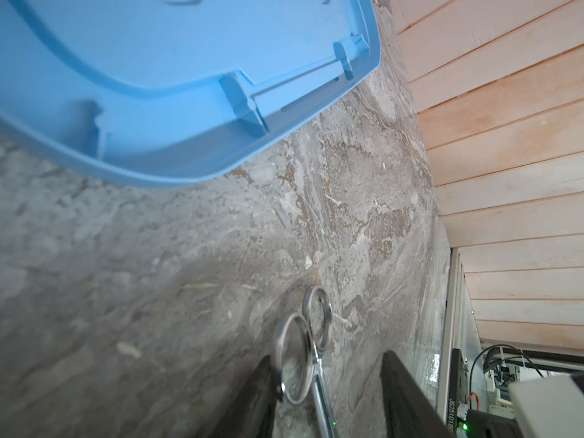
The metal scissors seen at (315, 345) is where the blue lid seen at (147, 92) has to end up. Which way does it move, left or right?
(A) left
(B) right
B
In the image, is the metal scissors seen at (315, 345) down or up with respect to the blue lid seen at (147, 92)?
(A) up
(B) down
B
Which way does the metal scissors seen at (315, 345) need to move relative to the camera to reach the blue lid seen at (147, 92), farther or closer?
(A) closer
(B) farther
A
